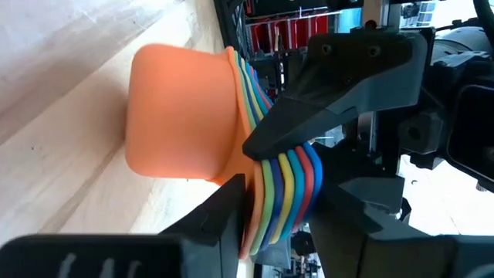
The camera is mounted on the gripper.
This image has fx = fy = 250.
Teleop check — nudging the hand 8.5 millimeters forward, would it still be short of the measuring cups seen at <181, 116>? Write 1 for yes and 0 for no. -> 1
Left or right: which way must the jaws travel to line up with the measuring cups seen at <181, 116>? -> left
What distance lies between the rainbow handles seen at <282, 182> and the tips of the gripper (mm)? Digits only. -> 22
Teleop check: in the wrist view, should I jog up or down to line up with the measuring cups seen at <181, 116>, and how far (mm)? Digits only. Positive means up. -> +24
